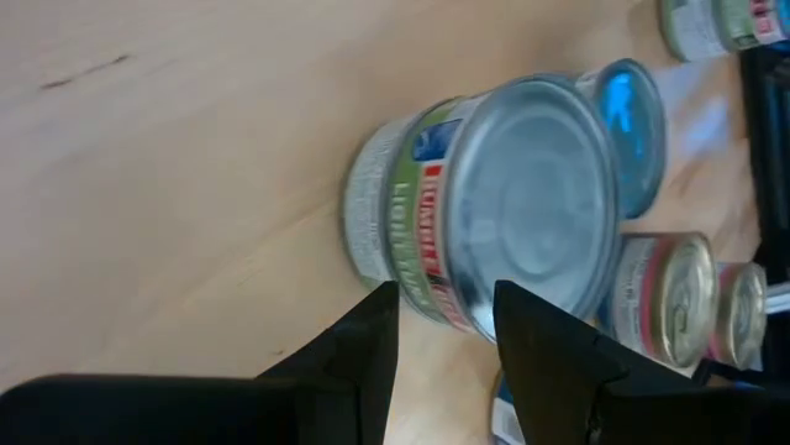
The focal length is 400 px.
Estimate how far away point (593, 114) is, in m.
0.131
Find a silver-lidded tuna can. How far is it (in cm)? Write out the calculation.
Position in the image: (736, 339)
Endpoints: (733, 365), (746, 263)
Span in pixels = sqrt((746 - 733)^2 + (365 - 263)^2) = 103 px
Physical span ≈ 7.9 cm
Depth = focal length * physical span / span in pixels = 400 * 7.9 / 103 = 30.7 cm
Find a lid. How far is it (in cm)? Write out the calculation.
Position in the image: (626, 90)
Endpoints: (620, 61), (652, 203)
Span in pixels = sqrt((652 - 620)^2 + (203 - 61)^2) = 146 px
Physical span ≈ 8.2 cm
Depth = focal length * physical span / span in pixels = 400 * 8.2 / 146 = 22.5 cm
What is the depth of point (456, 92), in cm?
17.6
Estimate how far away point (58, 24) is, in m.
0.098
